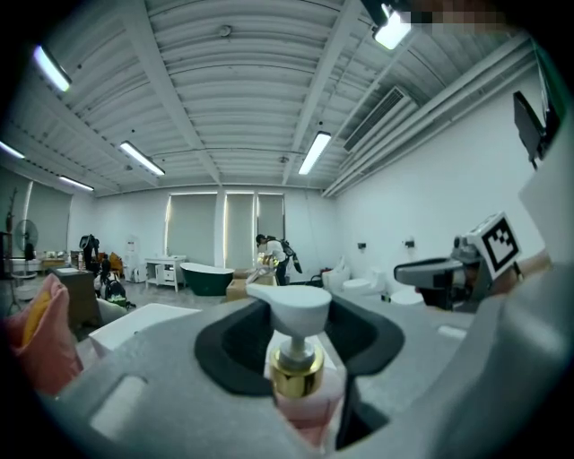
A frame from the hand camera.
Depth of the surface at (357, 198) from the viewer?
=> 306.0 centimetres
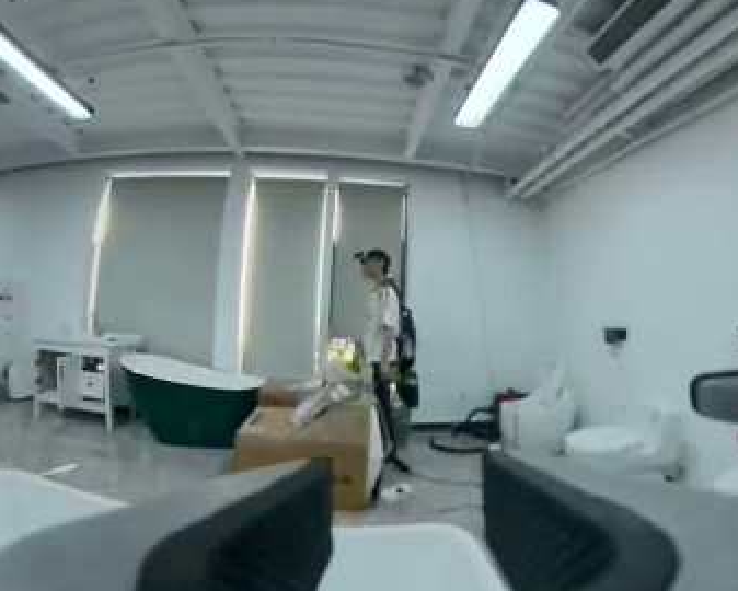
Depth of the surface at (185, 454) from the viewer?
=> 229.7 centimetres
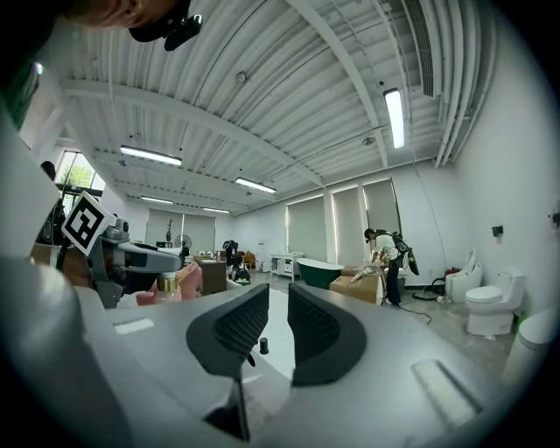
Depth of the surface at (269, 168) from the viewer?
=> 306.0 centimetres
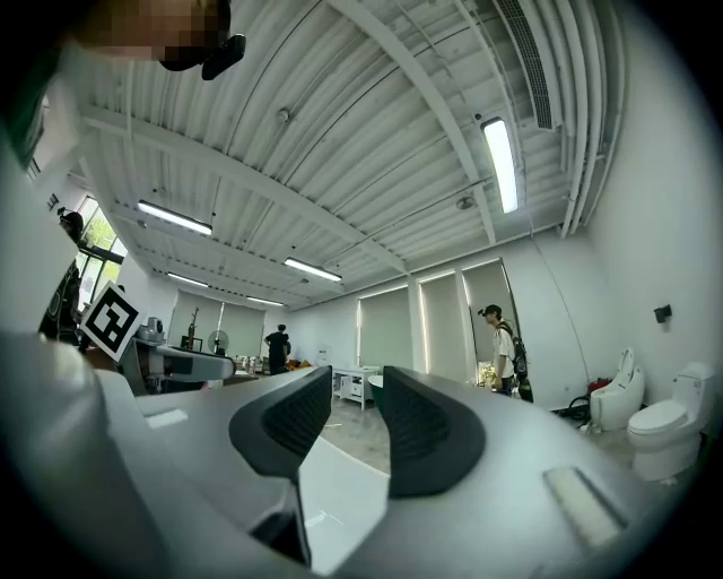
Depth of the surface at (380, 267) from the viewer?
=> 362.0 centimetres
